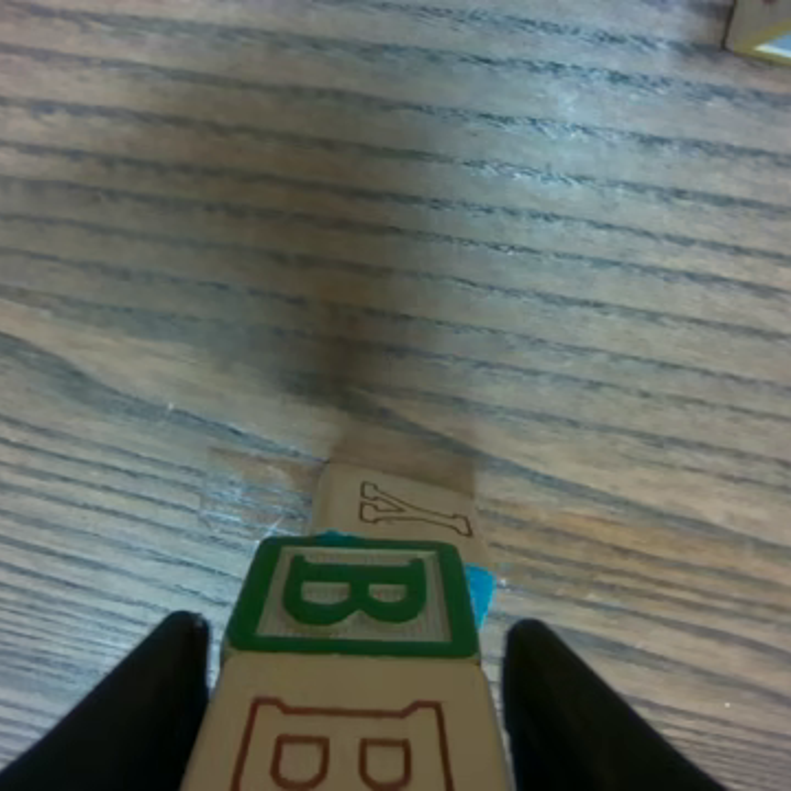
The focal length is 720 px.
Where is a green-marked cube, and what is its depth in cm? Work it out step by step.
Location: (341, 594)
Endpoints: (241, 592), (468, 600)
Size in the image = √((468 − 241)² + (600 − 592)²) = 227 px
Actual size ≈ 2.8 cm
Distance = focal length × actual size / size in the image = 720 × 2.8 / 227 = 8.9 cm
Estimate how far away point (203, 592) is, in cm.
14.4
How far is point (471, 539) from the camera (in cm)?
11.8
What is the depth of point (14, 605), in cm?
14.5
